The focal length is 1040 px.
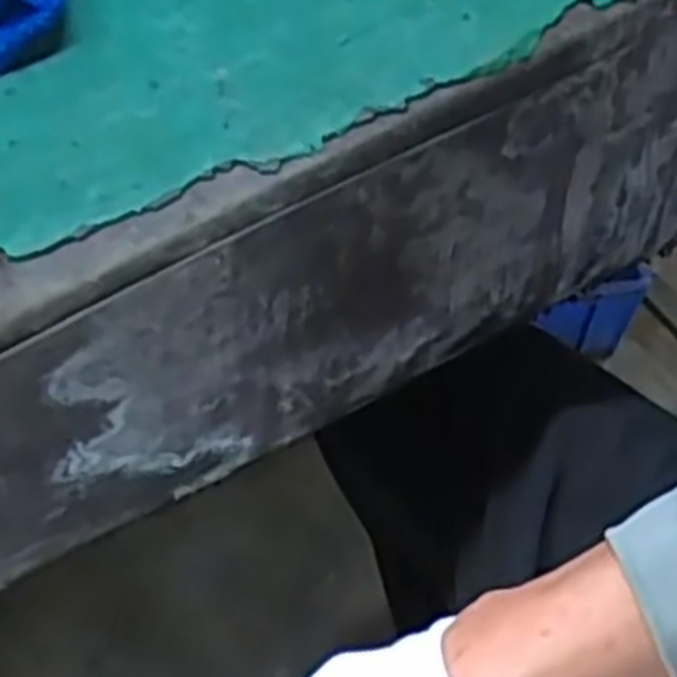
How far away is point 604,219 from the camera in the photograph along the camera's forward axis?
52.0 centimetres

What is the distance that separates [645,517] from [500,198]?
16.6 cm

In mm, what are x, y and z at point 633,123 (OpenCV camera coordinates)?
(136, -99, 485)

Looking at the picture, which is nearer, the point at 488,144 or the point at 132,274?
the point at 132,274

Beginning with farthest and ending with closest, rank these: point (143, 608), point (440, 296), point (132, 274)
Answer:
point (143, 608), point (440, 296), point (132, 274)

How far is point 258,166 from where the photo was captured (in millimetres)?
379

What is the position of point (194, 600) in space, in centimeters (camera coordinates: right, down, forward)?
(-14.1, 25.7, 101.0)

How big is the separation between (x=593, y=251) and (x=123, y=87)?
256mm

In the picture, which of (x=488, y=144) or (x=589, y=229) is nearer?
(x=488, y=144)

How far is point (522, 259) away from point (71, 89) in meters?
0.221

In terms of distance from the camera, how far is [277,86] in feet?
1.317

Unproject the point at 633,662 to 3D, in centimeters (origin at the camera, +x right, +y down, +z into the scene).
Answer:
(9.4, 10.3, 32.6)

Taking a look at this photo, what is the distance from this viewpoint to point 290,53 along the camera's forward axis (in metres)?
0.409

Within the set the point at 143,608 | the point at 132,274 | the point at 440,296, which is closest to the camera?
the point at 132,274

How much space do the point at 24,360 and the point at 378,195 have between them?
149 millimetres

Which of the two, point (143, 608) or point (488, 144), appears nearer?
point (488, 144)

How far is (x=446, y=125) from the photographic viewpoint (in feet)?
1.342

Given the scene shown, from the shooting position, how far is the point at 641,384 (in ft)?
3.980

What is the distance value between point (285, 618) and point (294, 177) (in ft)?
2.498

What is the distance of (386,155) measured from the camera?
39.7 cm

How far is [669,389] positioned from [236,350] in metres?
0.913

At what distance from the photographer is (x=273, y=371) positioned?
437 millimetres

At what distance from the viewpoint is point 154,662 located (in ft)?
3.172
